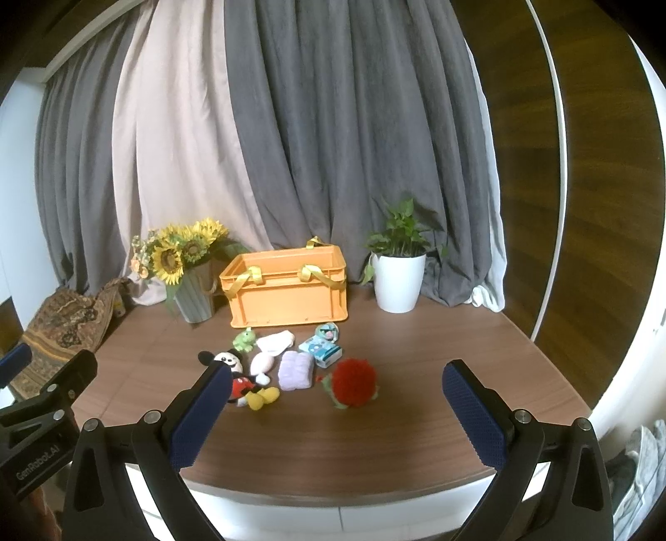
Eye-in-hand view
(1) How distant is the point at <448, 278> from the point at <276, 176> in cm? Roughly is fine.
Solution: roughly 54 centimetres
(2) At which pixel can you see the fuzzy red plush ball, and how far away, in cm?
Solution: <354, 382>, 37 centimetres
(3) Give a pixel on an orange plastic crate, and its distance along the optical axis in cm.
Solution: <287, 287>, 57 centimetres
